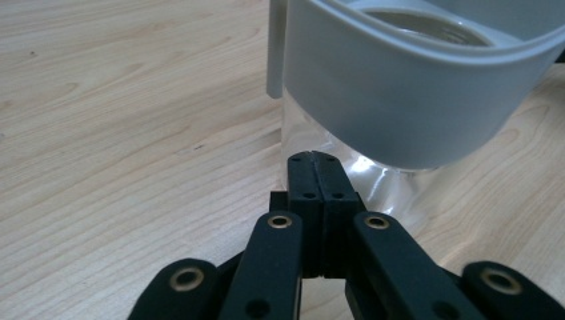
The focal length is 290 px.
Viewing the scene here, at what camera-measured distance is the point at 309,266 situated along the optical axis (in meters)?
0.085

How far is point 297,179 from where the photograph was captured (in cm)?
9.7

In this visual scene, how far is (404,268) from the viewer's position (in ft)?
0.186

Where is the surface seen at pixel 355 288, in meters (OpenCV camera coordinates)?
(0.018, 0.032, 0.073)

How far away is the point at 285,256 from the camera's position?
6.1cm

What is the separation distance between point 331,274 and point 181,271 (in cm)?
4.5

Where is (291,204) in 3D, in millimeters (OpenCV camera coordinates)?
(2, 13, 84)

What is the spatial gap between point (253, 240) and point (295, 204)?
0.021 metres

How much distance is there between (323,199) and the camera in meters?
0.085

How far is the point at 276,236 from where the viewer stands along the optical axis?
6.8cm

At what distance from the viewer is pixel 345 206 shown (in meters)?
0.083

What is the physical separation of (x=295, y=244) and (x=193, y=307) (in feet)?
0.081

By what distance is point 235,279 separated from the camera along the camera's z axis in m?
0.055

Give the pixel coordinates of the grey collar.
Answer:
(400,100)
